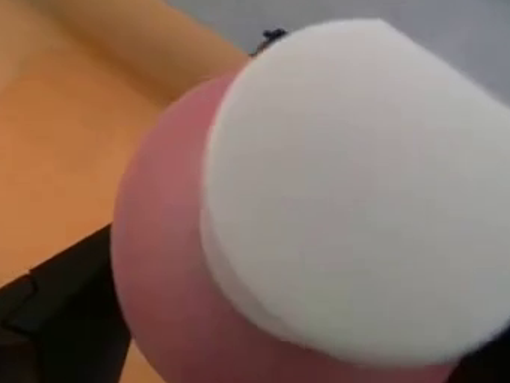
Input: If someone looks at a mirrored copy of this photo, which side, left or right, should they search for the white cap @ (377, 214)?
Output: left
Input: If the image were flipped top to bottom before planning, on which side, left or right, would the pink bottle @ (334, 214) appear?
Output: right
